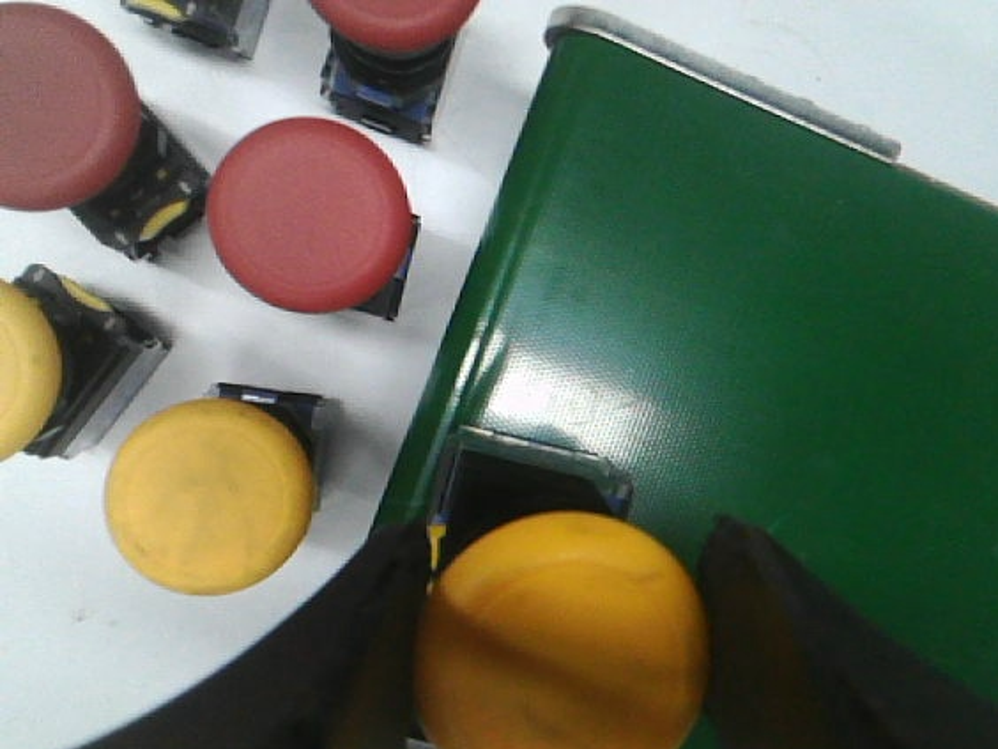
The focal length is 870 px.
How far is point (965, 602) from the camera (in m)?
0.200
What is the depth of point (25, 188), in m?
0.160
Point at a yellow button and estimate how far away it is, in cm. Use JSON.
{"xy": [209, 486], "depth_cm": 16.7}
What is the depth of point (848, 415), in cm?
19.4
